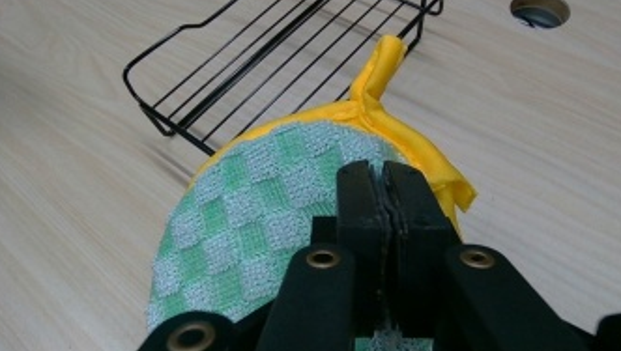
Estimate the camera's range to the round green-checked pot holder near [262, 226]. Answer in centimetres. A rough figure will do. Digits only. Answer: 13
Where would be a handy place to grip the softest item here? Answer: By its yellow loop
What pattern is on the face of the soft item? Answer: Green and pale grey checks
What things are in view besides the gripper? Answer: A round fabric pot holder and a black wire rack are on a light wood-grain surface.
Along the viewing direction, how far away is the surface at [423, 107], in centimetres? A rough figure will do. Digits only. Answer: 30
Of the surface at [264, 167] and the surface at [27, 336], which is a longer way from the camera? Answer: surface at [27, 336]
